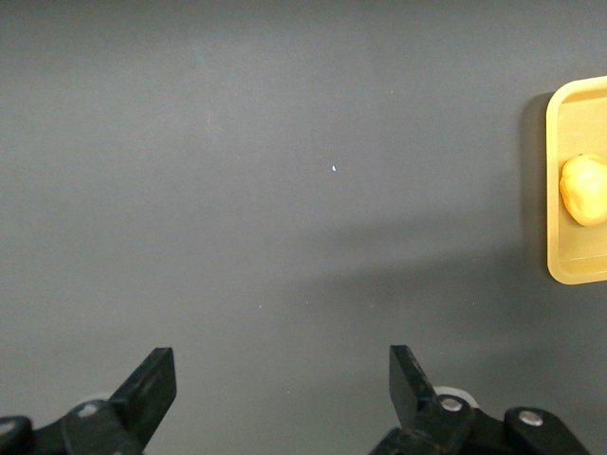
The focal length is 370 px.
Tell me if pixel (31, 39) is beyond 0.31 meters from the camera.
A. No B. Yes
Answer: B
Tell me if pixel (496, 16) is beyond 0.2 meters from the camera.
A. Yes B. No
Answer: A
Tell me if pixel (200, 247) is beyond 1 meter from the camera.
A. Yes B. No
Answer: B
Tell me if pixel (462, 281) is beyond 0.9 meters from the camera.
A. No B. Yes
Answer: A
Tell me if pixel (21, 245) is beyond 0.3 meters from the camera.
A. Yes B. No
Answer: A
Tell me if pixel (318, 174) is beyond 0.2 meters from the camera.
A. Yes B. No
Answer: A
